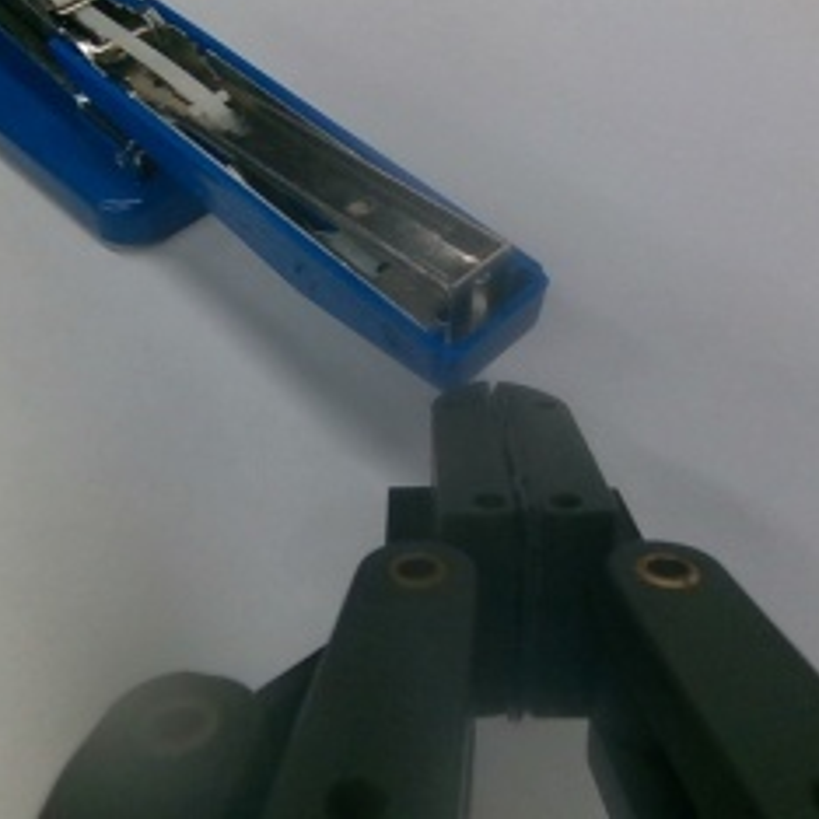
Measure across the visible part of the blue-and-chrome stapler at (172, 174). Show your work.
Real size: about 4.6 cm
Opposite edges: (125, 244), (247, 68)
Size in pixels = sqrt((247 - 125)^2 + (244 - 68)^2) = 214 px
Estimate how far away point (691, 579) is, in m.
0.069
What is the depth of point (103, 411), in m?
0.145
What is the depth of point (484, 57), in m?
0.209
